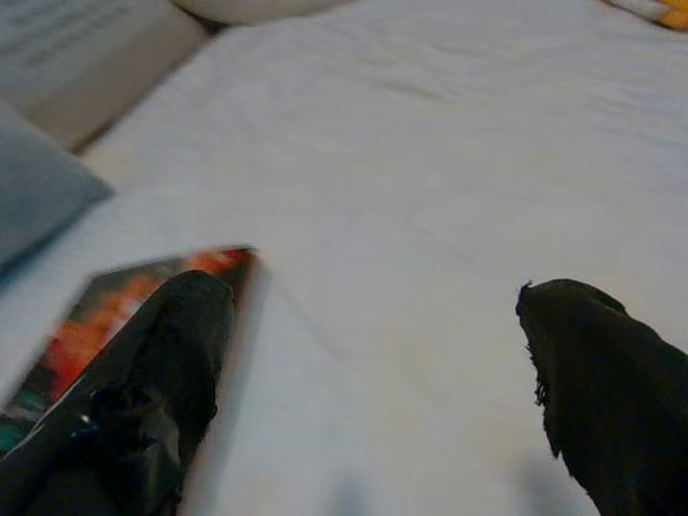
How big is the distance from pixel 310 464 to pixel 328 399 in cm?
3.5

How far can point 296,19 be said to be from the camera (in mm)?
935

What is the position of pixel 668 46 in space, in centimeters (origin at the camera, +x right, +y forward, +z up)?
(34.3, 46.2, 22.3)

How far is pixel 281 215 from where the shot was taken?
38.5 cm

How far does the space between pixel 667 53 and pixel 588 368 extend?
0.53 metres

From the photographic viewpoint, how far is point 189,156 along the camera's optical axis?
528mm

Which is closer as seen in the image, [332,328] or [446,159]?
[332,328]

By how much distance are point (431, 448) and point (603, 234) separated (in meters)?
0.18

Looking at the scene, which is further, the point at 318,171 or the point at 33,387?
the point at 318,171

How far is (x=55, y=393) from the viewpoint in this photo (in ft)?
0.88

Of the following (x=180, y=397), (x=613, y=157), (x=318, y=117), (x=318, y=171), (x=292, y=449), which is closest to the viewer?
(x=180, y=397)

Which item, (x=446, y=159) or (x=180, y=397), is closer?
(x=180, y=397)

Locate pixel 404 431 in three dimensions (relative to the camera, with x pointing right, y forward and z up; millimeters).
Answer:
(30, 218, -88)

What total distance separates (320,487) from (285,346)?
0.291 feet

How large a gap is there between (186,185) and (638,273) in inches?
16.24

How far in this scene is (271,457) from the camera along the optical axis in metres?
0.22

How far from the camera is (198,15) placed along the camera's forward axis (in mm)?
1004

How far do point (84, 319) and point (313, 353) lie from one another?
173mm

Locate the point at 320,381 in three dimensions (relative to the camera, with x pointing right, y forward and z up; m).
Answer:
(-0.013, 0.250, -0.071)

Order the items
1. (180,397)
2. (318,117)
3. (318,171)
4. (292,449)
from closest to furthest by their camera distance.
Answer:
(180,397), (292,449), (318,171), (318,117)

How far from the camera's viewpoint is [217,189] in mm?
448

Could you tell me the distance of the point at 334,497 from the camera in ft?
0.67

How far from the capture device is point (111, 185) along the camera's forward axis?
510mm
